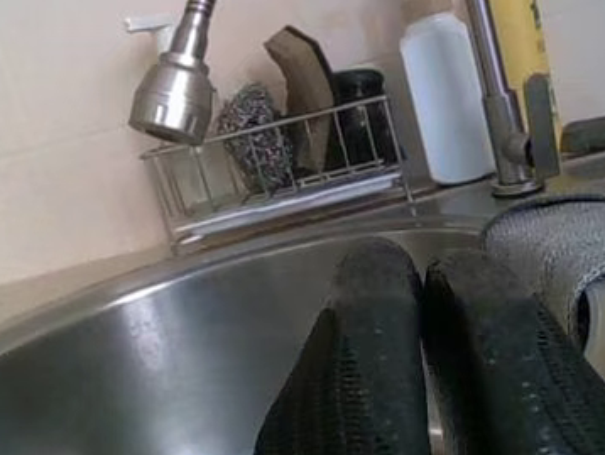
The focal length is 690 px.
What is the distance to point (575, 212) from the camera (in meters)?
0.409

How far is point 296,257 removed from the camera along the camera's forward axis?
1.752ft

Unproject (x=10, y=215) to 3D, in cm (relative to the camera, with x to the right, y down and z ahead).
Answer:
(-26.2, -1.1, 66.1)

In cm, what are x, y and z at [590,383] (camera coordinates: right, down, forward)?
(2.7, 1.5, 6.3)

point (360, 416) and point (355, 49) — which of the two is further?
point (355, 49)

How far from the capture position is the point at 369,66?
1.948 feet

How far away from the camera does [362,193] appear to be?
0.553m

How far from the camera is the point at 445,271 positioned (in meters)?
0.088

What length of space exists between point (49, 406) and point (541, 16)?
1.575 feet

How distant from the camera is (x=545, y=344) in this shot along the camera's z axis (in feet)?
0.220

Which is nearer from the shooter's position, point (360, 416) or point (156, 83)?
point (360, 416)

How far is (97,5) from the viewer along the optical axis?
60.9 centimetres

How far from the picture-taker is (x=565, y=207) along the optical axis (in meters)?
0.421

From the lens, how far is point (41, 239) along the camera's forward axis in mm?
664

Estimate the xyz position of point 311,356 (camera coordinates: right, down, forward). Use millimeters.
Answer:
(1, 13, 72)

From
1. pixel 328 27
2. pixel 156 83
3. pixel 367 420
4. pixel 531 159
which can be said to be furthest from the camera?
pixel 328 27

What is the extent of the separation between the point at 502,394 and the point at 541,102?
0.411 meters

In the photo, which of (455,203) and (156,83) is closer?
(156,83)

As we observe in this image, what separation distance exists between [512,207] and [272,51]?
0.732ft

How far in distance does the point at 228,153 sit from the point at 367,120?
0.114m

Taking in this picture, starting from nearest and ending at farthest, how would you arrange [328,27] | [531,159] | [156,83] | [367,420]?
1. [367,420]
2. [156,83]
3. [531,159]
4. [328,27]

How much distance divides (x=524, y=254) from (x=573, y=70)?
0.267 m

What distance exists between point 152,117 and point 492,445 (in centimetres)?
32.8
